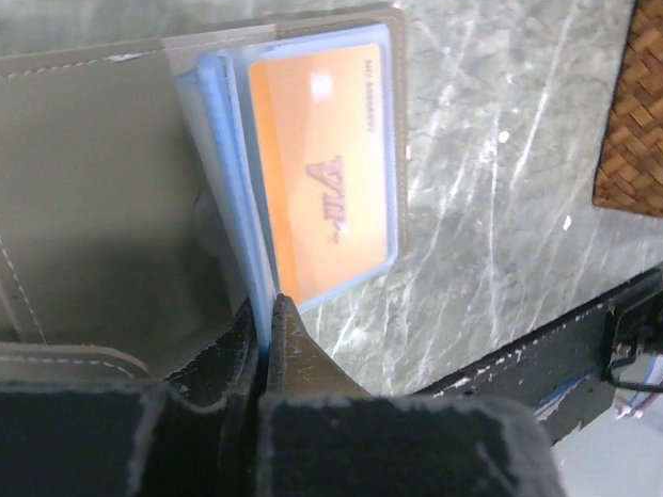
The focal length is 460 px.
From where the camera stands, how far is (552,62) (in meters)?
0.263

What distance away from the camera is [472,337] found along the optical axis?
28.1 centimetres

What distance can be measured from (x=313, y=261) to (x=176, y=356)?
0.192 ft

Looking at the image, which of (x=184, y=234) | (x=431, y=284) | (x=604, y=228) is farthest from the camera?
(x=604, y=228)

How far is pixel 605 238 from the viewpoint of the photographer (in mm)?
371

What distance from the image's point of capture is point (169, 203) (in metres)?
0.139

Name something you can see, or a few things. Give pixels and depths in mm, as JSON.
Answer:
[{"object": "orange credit card", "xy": [327, 166], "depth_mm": 164}]

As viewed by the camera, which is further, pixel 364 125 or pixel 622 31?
pixel 622 31

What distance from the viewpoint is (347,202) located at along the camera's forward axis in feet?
0.569

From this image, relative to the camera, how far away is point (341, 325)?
0.207m

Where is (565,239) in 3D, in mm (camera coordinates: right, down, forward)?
(158, -6, 326)

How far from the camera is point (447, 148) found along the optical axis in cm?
22.4

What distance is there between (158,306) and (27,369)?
0.133ft

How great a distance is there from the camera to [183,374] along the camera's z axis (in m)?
0.081

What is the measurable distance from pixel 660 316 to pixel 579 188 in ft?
0.698

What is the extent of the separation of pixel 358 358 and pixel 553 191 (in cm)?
17.3

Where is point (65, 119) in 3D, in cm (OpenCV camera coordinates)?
(-7.1, -3.4, 11.7)

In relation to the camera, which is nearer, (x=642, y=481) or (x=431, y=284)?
(x=431, y=284)
